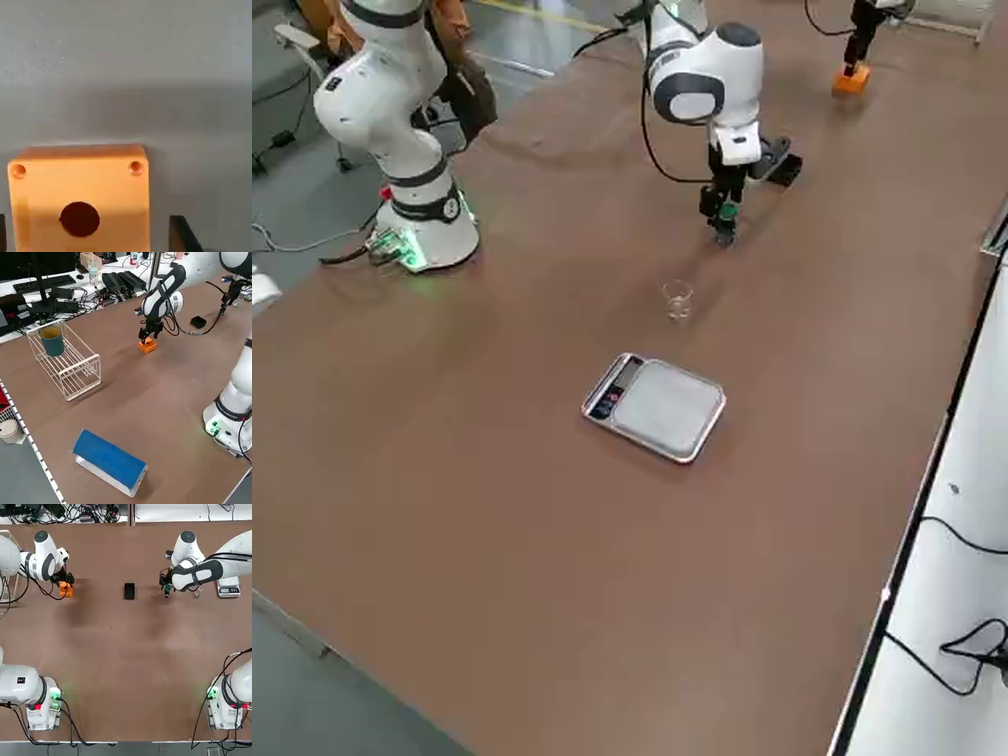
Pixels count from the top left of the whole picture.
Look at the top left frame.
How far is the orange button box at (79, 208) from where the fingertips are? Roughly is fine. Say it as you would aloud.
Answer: One centimetre.
